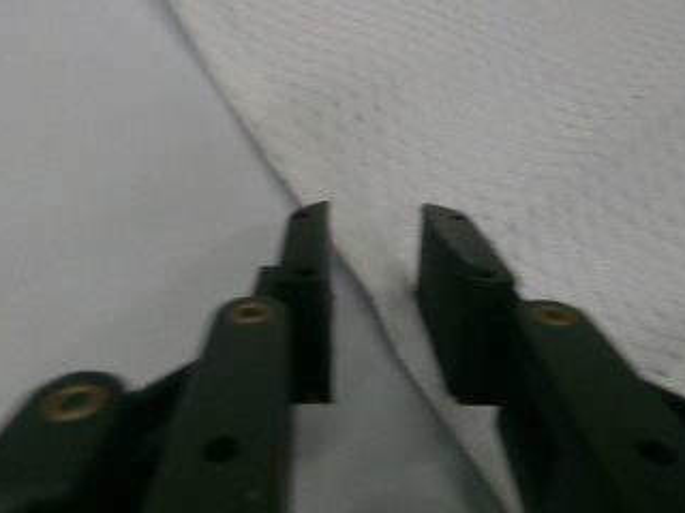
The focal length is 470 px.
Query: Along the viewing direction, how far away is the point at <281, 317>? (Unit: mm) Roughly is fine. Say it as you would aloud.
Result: seventy-one millimetres
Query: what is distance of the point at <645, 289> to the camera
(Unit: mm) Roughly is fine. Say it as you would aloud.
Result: one hundred twelve millimetres
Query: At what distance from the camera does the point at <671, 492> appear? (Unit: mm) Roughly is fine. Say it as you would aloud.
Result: forty-seven millimetres
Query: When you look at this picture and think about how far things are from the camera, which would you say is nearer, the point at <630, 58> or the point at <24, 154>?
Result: the point at <24, 154>
